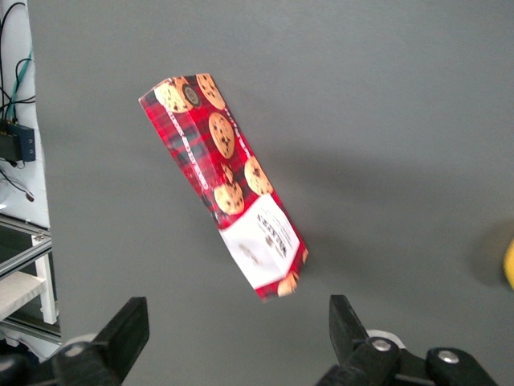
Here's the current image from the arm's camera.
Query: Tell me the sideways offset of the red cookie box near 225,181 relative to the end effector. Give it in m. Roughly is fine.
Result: 0.02 m left
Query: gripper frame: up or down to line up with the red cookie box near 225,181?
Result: up
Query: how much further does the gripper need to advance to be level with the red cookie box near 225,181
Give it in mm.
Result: 150 mm
